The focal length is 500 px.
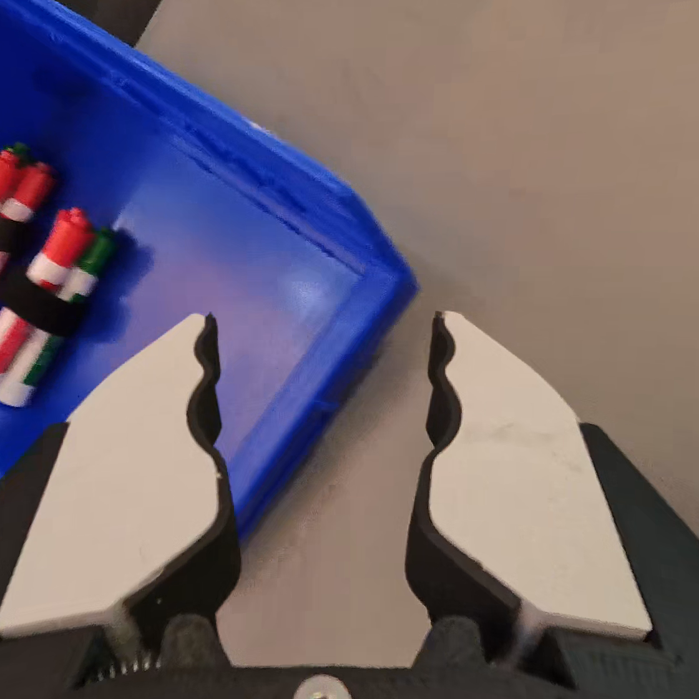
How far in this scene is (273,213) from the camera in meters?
0.27

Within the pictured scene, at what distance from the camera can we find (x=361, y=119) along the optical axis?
265mm

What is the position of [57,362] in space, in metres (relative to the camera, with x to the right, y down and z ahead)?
(-0.182, 0.008, 0.302)

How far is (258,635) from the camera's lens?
0.821 feet

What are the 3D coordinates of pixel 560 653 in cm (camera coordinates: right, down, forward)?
(2.4, 3.4, 5.7)

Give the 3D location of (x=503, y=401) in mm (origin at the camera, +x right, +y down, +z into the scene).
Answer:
(28, 10, 93)

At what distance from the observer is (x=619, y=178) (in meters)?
0.23

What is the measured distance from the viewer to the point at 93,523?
0.07m

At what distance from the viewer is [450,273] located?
0.795 ft

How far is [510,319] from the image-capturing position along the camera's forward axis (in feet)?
0.76

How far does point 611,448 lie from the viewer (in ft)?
0.28

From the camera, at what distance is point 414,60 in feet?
0.85
